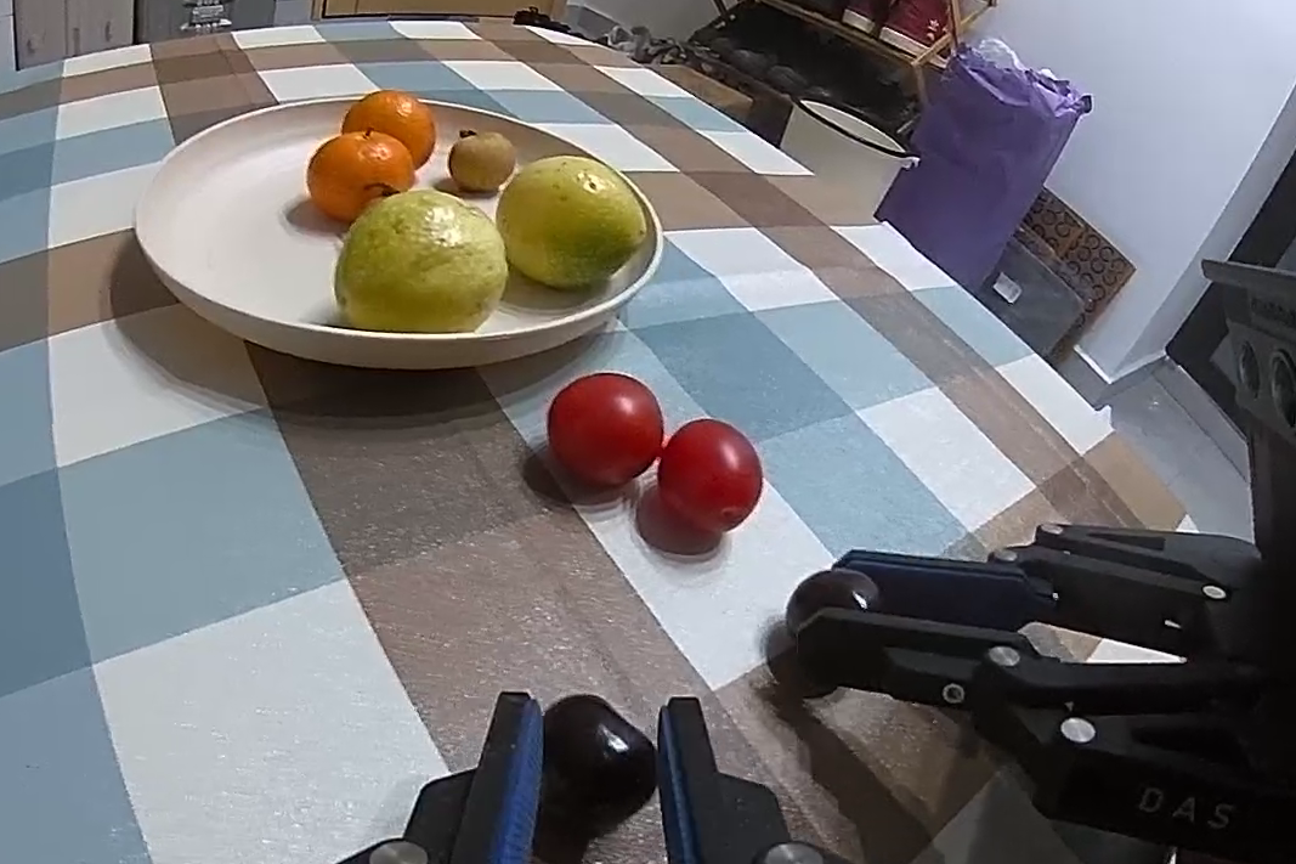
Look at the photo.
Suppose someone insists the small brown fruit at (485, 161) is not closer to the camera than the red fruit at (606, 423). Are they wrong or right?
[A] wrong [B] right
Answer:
B
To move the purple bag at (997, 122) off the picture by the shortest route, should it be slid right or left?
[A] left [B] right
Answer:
B
